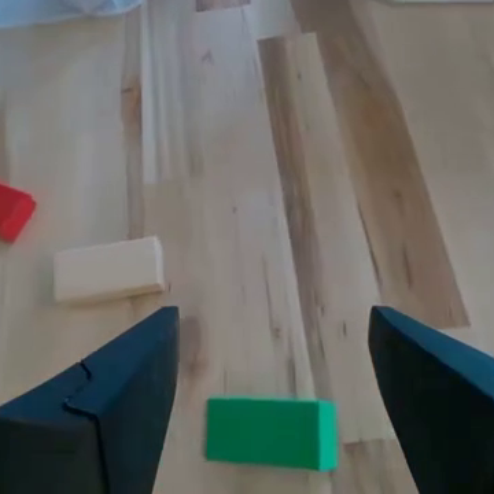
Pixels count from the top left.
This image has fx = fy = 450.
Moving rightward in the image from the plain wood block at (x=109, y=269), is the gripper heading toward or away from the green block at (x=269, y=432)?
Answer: toward
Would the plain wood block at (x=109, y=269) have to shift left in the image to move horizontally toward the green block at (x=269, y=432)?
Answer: no
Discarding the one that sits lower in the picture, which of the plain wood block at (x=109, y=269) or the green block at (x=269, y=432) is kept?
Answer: the plain wood block
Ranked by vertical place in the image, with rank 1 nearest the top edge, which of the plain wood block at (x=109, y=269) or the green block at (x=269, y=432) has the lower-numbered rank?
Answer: the plain wood block
